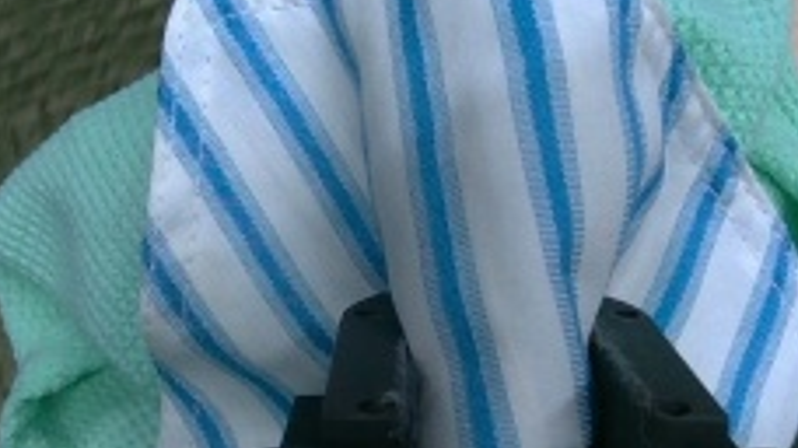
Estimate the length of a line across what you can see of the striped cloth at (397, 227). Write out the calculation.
True span ≈ 8.8 cm
Edge pixels: (146, 278), (743, 158)
Span in pixels = √((743 − 146)² + (278 − 158)²) = 609 px
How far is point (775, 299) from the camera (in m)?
0.107
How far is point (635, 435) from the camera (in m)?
0.079
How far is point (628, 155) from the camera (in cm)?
9.3
